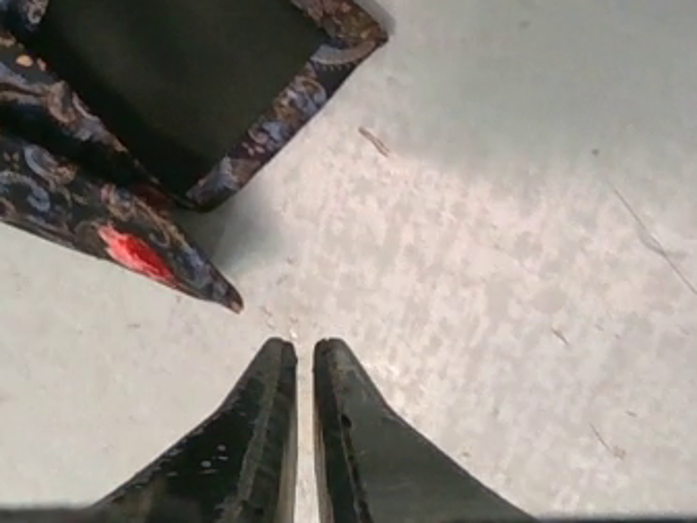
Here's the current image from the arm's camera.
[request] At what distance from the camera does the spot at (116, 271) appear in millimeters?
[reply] 212
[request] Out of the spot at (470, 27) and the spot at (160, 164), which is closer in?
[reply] spot at (470, 27)
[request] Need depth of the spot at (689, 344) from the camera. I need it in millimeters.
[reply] 172
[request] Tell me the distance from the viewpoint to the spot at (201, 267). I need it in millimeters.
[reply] 187
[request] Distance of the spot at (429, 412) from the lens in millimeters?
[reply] 203
